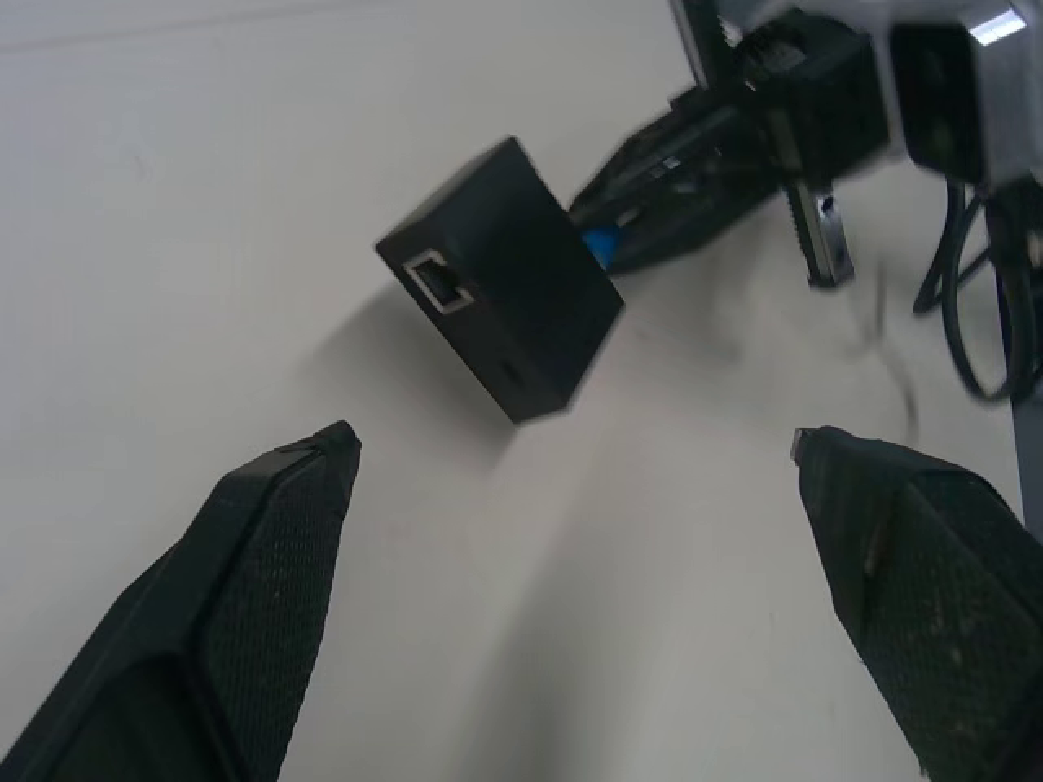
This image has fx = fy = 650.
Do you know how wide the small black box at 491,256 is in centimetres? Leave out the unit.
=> 6
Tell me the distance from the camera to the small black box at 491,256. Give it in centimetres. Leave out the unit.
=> 16
